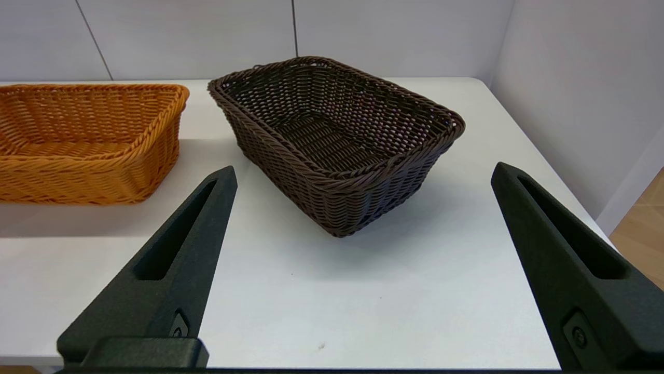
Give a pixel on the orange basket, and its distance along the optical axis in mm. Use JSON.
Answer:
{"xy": [87, 134], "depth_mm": 513}

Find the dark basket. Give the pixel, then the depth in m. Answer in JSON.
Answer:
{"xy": [321, 192], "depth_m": 0.314}

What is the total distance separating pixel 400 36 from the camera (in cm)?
64.8

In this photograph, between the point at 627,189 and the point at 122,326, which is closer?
the point at 122,326

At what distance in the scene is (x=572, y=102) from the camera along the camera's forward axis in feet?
1.451

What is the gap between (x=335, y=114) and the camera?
1.710 feet

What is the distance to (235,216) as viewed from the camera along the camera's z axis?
0.393 m

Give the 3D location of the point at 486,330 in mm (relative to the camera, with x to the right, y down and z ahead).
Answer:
(129, 118, 278)

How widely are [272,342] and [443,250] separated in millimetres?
190

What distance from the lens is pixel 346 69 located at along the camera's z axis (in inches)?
18.86

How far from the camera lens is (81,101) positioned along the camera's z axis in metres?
0.488

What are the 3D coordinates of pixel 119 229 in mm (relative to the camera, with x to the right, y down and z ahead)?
(-243, 46, 380)

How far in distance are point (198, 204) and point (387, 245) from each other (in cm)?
27.7

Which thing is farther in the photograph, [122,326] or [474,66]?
[474,66]

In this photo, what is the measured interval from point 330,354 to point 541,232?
0.219m

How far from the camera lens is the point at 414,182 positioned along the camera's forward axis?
375mm

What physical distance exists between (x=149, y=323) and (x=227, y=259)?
29.0cm

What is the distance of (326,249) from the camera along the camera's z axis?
35.2cm

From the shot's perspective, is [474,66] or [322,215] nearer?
[322,215]
